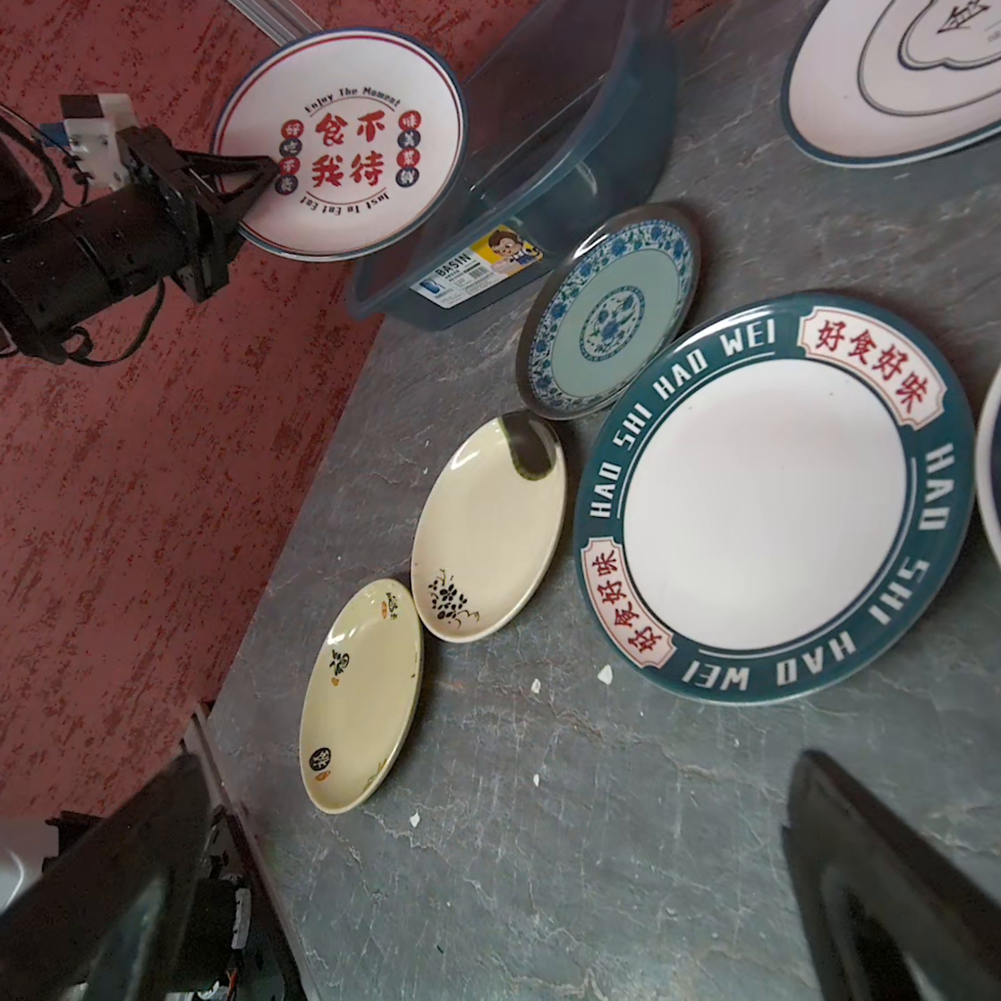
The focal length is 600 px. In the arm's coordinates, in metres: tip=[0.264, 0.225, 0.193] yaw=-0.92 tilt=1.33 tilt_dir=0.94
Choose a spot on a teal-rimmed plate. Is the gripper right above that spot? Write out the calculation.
Teal-rimmed plate: pixel (776, 496)
Going straight down, the gripper lands at: (916, 901)
Gap right in the image ≈ 0.008 m (as if seen from straight overhead; perspective puts the point's pixel left of the landing spot)
Gap up in the image ≈ 0.137 m
Image right, in the arm's axes = (cos(yaw), sin(yaw)) = (cos(-0.92), sin(-0.92)) = (0.606, -0.796)
Image up, in the arm's axes = (-sin(yaw), cos(yaw)) = (0.796, 0.606)
Move = gap right × image right + gap up × image up = 0.008 × (0.606, -0.796) + 0.137 × (0.796, 0.606) = (0.114, 0.077) m
Target = tip + move = (0.264, 0.225) + (0.114, 0.077) = (0.378, 0.302) m
Length of the move = √(0.114² + 0.077²) = 0.138 m
Lined up (within 0.02 m)? 0.138 ≥ 0.02, so no
